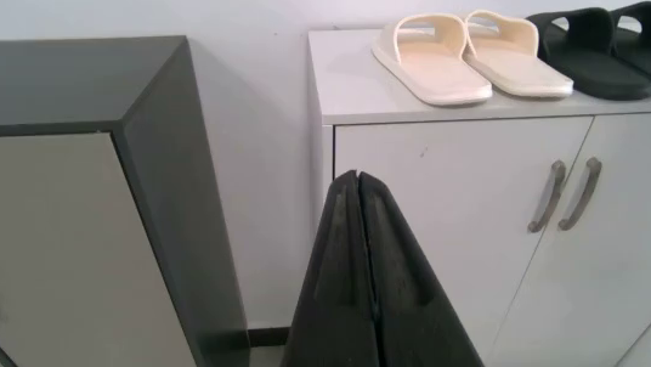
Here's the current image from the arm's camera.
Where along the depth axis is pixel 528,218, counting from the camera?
36.6 cm.
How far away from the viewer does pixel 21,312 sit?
37.7 cm.
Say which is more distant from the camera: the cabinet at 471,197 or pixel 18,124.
The cabinet at 471,197.
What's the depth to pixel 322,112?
30.0 cm.
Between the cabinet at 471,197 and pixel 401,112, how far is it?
10.5 cm.
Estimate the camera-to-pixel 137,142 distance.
30.8 cm.
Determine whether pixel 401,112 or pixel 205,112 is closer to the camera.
Pixel 401,112.
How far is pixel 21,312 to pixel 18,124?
20.8 cm.
